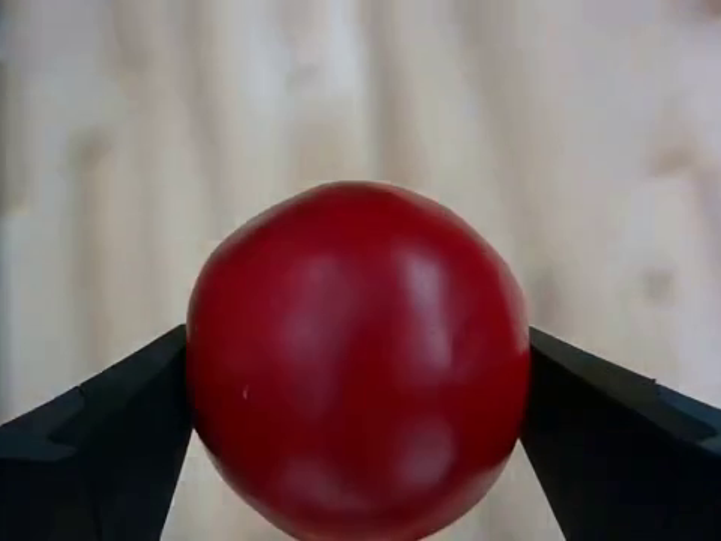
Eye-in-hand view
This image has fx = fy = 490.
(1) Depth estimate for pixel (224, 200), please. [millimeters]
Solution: It's 320 millimetres away.
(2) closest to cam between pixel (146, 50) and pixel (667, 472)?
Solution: That would be pixel (667, 472).
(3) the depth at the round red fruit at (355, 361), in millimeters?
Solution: Estimated at 72 millimetres.
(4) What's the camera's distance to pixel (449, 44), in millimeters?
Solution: It's 326 millimetres away.
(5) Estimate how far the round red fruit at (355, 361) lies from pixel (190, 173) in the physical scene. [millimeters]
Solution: Around 289 millimetres.
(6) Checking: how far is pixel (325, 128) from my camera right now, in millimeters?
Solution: Its depth is about 323 millimetres.
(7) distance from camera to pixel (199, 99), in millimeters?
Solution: 332 millimetres or so.
